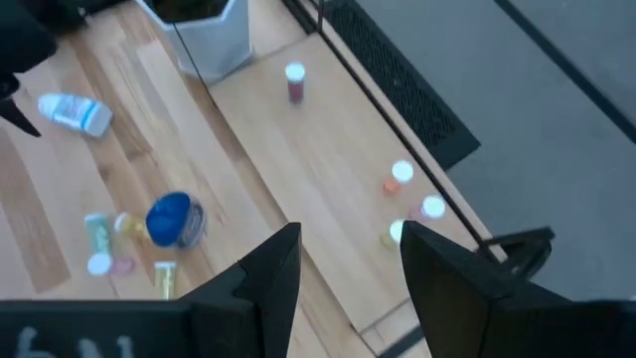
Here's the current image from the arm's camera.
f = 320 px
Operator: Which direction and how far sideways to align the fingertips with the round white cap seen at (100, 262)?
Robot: Should be 27.7 cm left.
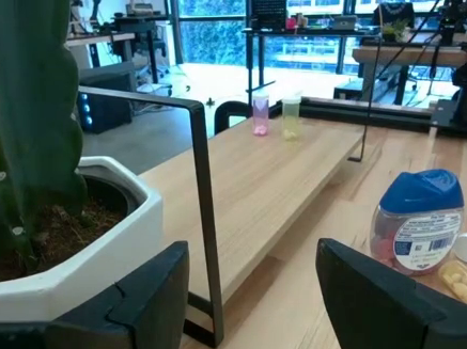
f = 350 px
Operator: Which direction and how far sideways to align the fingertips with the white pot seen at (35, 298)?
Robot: Should be 7.3 cm left.
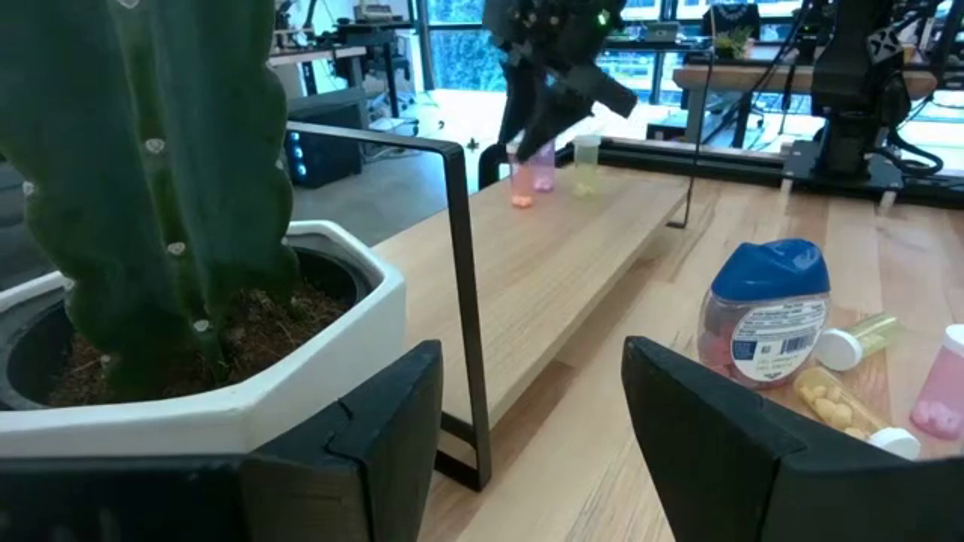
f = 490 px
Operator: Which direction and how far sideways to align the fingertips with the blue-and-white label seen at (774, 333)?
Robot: Should be 16.0 cm right.
